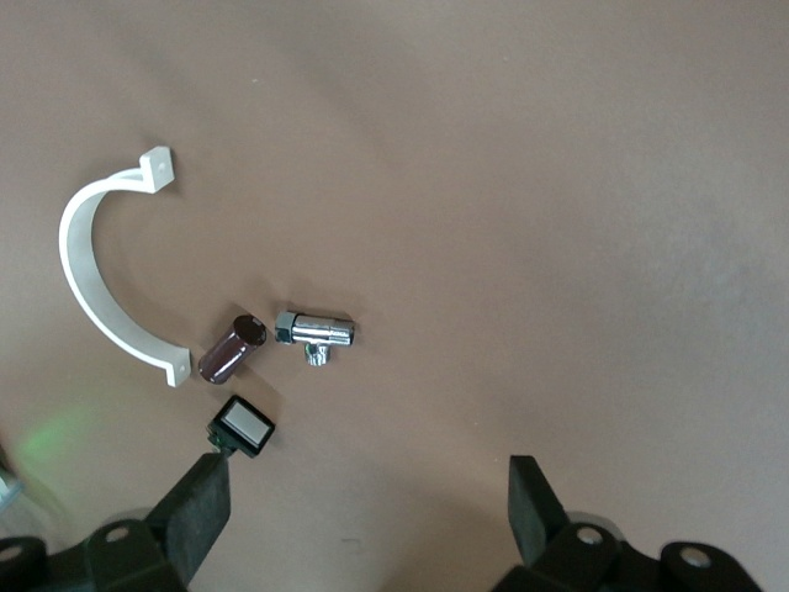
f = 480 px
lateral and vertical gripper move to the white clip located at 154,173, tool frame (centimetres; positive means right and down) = (-15.4, -13.4)
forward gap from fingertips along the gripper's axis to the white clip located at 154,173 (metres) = 0.168
